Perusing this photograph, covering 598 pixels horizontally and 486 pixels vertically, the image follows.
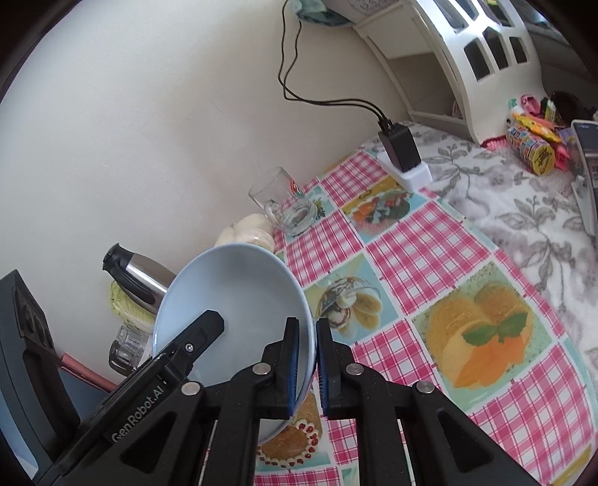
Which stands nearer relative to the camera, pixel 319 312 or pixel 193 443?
pixel 193 443

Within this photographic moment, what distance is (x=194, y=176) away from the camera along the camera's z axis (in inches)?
19.85

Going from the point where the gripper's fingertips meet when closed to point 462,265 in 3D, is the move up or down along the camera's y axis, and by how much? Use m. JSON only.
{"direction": "up", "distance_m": 0.034}

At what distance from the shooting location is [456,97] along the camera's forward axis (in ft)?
0.893

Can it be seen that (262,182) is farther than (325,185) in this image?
No

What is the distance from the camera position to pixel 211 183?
1.725 ft

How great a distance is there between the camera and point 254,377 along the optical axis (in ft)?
0.241

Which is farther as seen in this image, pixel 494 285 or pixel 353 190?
pixel 353 190

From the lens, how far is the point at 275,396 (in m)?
0.068

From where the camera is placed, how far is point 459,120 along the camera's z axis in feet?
1.025

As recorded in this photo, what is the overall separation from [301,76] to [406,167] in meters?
0.345

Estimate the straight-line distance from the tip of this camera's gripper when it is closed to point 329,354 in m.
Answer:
0.043

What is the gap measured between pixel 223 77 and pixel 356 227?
0.449 metres

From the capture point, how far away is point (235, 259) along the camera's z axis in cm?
14.6

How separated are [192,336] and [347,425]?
0.568ft

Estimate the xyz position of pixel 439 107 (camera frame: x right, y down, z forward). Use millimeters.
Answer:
(377, -432, 443)

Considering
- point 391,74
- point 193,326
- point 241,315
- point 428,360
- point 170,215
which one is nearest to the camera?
point 193,326

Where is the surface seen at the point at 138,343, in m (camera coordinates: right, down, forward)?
(-0.552, 0.267, 0.593)

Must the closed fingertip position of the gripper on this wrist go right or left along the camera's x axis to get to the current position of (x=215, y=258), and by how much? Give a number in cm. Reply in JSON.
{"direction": "left", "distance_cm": 6.0}

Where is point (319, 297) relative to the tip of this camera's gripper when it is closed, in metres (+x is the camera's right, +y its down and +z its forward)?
(0.021, 0.009, 0.181)

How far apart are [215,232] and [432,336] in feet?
1.924

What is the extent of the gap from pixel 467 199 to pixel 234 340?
0.311m

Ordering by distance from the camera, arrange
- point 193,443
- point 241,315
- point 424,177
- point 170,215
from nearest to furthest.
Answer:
point 193,443, point 241,315, point 424,177, point 170,215

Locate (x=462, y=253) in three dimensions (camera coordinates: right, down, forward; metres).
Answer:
(0.177, -0.011, 0.212)

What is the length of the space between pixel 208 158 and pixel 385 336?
1.741 ft

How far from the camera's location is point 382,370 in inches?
7.89

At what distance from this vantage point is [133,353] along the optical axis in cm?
58.1
